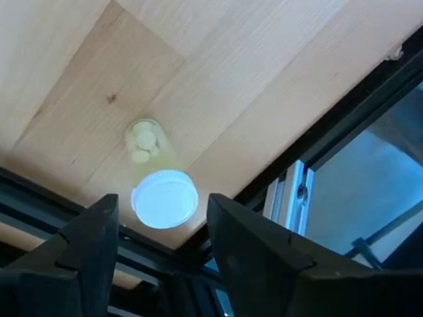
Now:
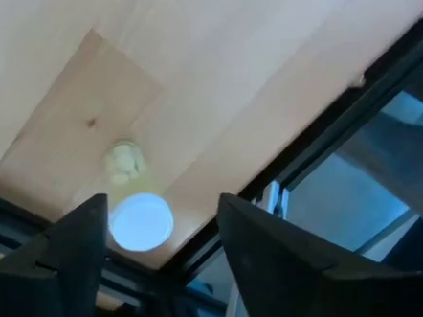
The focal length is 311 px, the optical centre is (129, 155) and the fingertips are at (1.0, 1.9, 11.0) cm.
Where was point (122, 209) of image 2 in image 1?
[144, 186]
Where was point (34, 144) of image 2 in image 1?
[53, 121]
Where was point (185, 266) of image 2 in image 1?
[202, 247]
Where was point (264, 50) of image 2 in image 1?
[295, 19]
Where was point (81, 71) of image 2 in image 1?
[101, 44]
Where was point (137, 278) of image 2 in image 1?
[156, 257]
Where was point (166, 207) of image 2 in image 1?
[189, 183]
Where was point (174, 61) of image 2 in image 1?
[199, 32]
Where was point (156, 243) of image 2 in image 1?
[177, 222]
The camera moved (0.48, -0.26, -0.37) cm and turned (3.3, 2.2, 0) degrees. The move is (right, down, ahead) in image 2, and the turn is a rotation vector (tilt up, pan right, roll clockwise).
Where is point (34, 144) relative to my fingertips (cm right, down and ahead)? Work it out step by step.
Match in image 1: (53, 121)
Lens distortion: small
With the camera's turn undone = (53, 121) rotated by (-3.3, -2.2, 0) degrees = (41, 139)
Shift in x = 41 - 34 = 7 px, too small to triangulate
Estimated depth ≈ 17.1 cm
Right of the camera = (x - centre x) × depth / focal length = (34 - 129) × 17.1 / 311 = -5.2 cm
Down from the camera = (y - centre y) × depth / focal length = (144 - 155) × 17.1 / 311 = -0.6 cm
Offset = (right, down, depth) - fingertips = (-5.2, -0.6, 17.1) - (1.0, 1.9, 11.0) = (-6.2, -2.5, 6.1) cm
Is that point where the fingertips would close? no
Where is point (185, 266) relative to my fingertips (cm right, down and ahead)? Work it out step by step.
Match in image 1: (202, 247)
Lens distortion: small
With the camera's turn undone = (202, 247) rotated by (-3.3, -2.2, 0) degrees = (191, 266)
Shift in x = 191 - 185 = 6 px, too small to triangulate
Estimated depth ≈ 22.8 cm
Right of the camera = (x - centre x) × depth / focal length = (185 - 129) × 22.8 / 311 = 4.1 cm
Down from the camera = (y - centre y) × depth / focal length = (266 - 155) × 22.8 / 311 = 8.1 cm
Offset = (right, down, depth) - fingertips = (4.1, 8.1, 22.8) - (1.0, 1.9, 11.0) = (3.1, 6.2, 11.8) cm
Is that point where the fingertips would close? no
